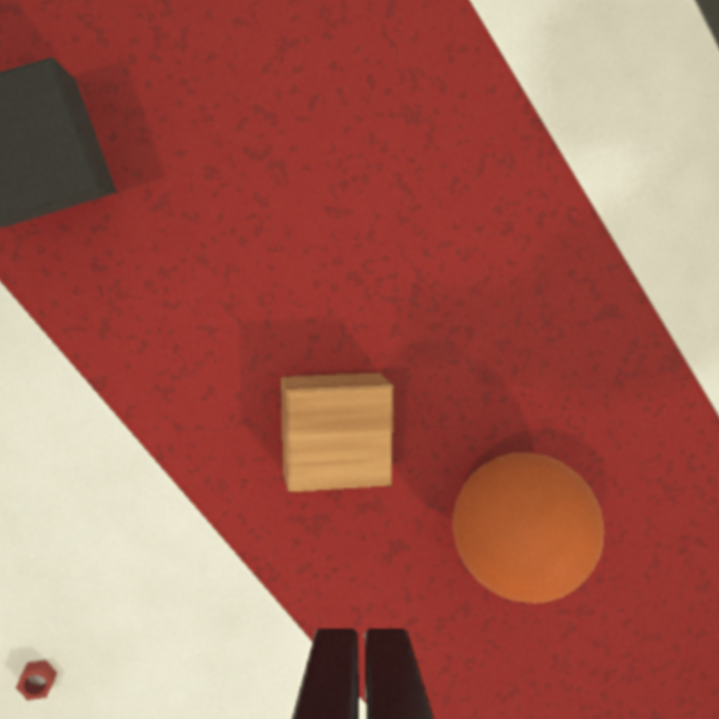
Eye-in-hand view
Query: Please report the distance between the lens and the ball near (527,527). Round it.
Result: It's roughly 26 centimetres from the lens.
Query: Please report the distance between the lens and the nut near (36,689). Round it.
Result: It's roughly 29 centimetres from the lens.
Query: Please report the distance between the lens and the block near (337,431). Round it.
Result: It's roughly 27 centimetres from the lens.
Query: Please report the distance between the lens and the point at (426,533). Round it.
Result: It's roughly 31 centimetres from the lens.
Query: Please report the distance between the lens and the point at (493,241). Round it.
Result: It's roughly 29 centimetres from the lens.
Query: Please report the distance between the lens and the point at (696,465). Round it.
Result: It's roughly 33 centimetres from the lens.
